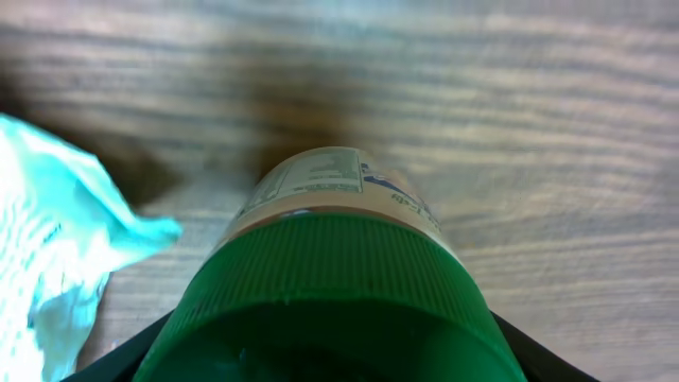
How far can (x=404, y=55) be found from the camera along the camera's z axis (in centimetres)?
11.9

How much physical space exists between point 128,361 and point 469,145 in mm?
121

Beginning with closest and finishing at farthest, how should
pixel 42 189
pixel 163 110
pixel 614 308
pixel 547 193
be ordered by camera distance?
1. pixel 42 189
2. pixel 163 110
3. pixel 547 193
4. pixel 614 308

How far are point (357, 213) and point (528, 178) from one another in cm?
10.2

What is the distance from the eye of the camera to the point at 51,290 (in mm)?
96

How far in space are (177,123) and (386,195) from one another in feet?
0.273

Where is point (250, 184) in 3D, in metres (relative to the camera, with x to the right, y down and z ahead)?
(-0.032, -0.002, 0.128)

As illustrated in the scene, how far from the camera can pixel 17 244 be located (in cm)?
9.2

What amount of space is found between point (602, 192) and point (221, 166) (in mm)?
153

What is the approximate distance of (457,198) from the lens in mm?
137

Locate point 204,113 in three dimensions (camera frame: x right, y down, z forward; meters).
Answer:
(-0.046, -0.027, 0.119)

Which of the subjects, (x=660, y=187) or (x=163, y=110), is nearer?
(x=163, y=110)

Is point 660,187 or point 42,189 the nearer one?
point 42,189

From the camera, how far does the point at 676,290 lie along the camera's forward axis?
16.0cm

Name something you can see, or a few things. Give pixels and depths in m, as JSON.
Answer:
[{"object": "green-capped jar", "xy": [331, 264], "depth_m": 0.053}]

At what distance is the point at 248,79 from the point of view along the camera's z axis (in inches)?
4.60

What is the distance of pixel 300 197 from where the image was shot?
0.238 feet

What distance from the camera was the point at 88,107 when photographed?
115mm
